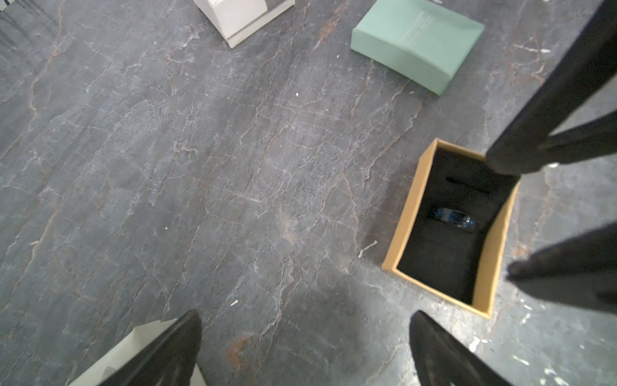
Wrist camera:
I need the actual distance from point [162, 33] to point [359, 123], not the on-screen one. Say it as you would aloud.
twenty-one centimetres
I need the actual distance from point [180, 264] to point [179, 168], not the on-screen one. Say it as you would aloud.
seven centimetres
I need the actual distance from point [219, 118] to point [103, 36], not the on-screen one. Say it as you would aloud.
sixteen centimetres
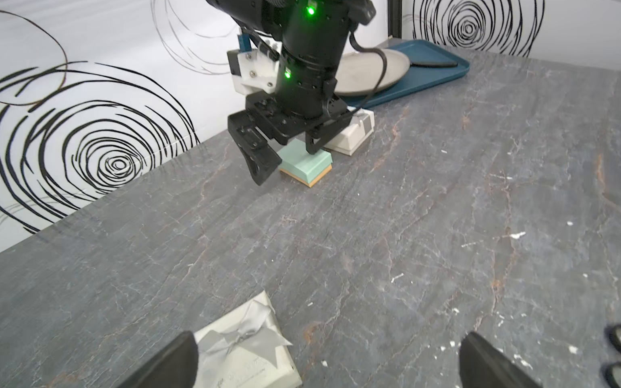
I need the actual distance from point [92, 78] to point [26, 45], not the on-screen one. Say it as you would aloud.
eight centimetres
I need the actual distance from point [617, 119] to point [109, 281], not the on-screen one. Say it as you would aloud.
seventy-one centimetres
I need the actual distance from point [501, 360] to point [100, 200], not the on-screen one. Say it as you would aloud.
fifty-nine centimetres
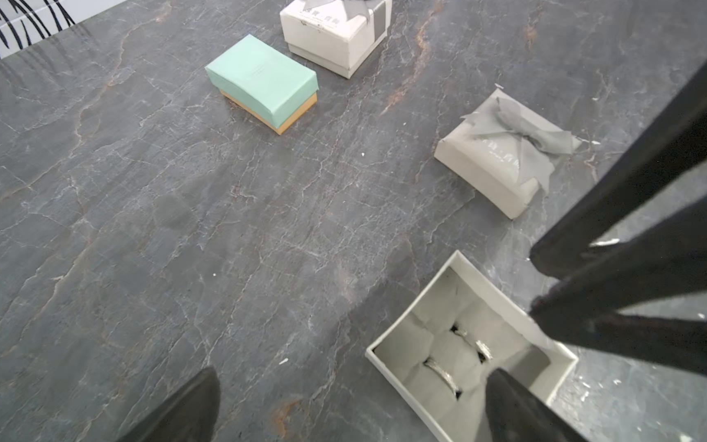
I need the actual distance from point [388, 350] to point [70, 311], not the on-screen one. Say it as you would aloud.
twenty centimetres
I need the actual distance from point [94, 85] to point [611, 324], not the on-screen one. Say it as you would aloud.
forty centimetres
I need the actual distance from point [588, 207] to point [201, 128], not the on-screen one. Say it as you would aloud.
twenty-seven centimetres
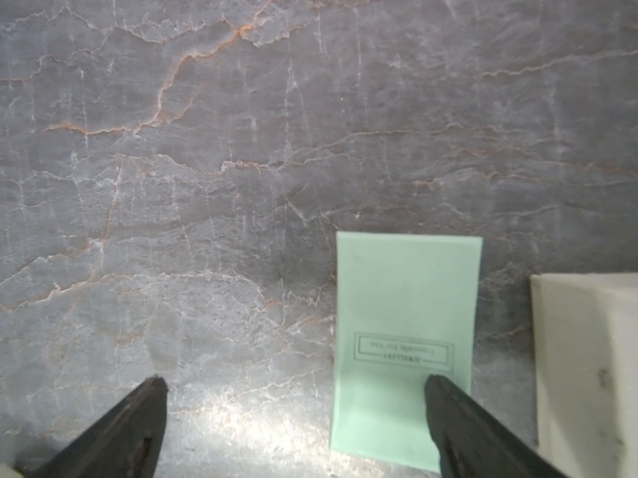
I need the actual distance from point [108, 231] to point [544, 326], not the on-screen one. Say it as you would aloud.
twenty-two centimetres
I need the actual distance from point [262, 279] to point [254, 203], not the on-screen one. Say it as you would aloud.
four centimetres
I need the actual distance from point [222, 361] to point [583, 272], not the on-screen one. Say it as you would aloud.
seventeen centimetres
